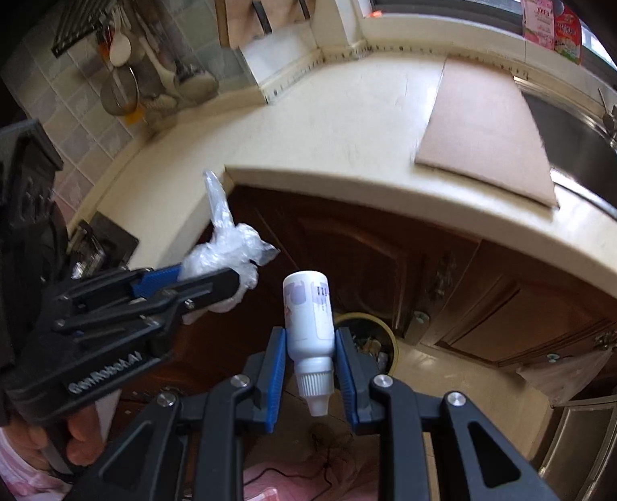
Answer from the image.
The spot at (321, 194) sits 0.279m from the camera.
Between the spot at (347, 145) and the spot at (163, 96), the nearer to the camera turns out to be the spot at (347, 145).
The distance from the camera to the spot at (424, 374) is 0.705m.
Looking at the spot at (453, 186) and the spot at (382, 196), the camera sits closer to the spot at (453, 186).
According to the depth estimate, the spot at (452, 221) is 0.207m from the camera.
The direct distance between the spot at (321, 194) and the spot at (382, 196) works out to 0.074m.
